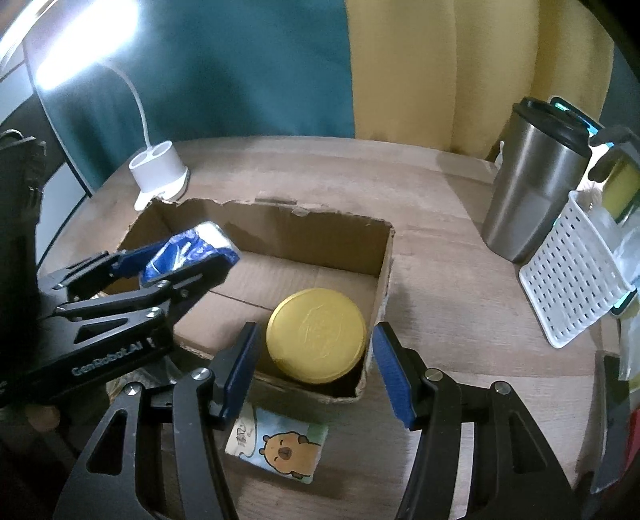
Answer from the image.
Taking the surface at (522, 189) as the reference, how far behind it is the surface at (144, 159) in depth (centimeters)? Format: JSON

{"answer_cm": 15.1}

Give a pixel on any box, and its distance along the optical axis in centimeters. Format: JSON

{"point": [280, 224], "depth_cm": 20.2}

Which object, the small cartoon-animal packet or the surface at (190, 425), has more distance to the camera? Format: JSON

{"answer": "small cartoon-animal packet"}

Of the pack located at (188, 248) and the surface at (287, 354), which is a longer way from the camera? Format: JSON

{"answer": "pack located at (188, 248)"}

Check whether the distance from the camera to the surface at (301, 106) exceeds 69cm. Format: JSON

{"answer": false}

